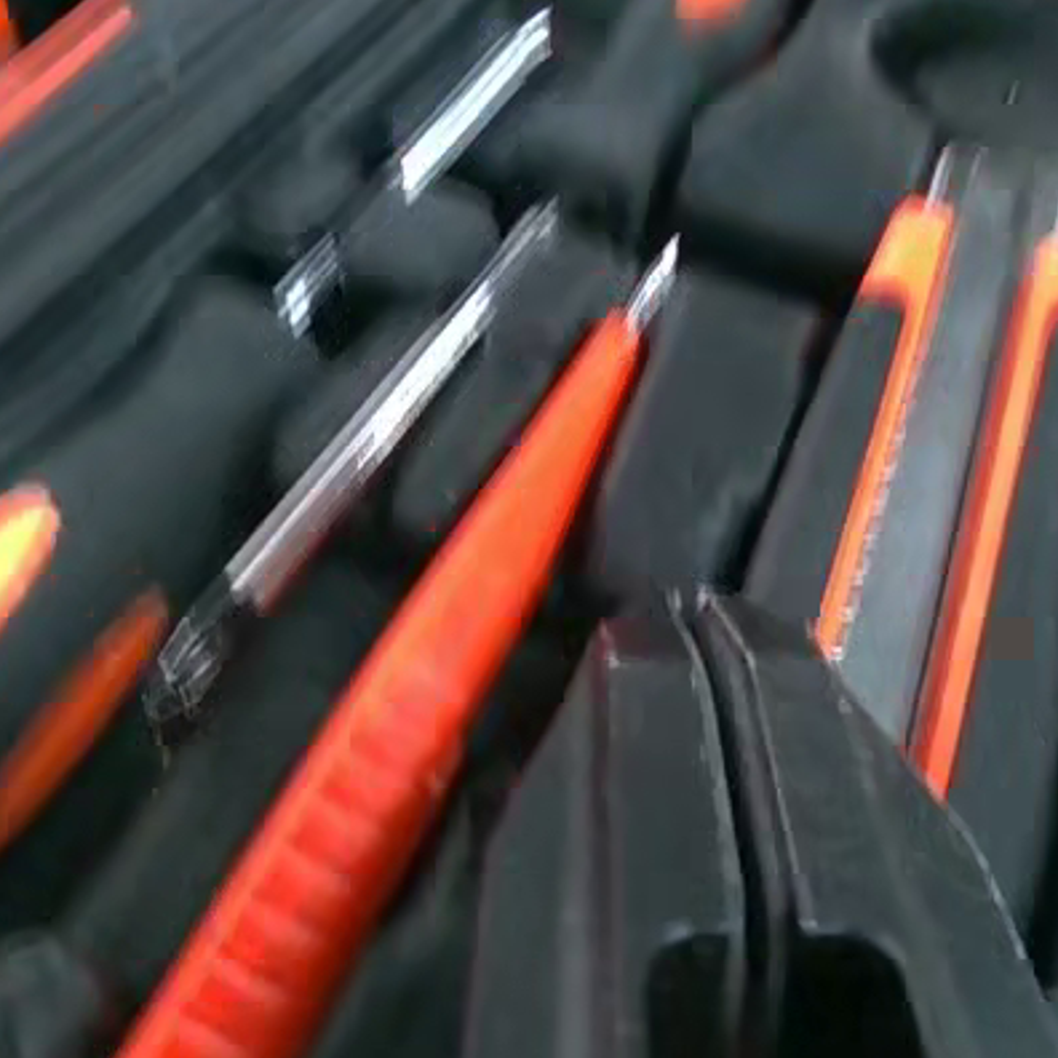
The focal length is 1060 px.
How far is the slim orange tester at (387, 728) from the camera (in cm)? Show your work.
Physical size ≈ 1.1 cm
Opposite edges: (341, 700), (452, 769)
Size in pixels = sqrt((452 - 341)^2 + (769 - 700)^2) = 131 px
Depth = focal length * physical size / size in pixels = 1060 * 1.1 / 131 = 8.9 cm
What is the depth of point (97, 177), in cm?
12.7
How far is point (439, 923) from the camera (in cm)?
8.5
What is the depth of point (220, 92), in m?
0.14
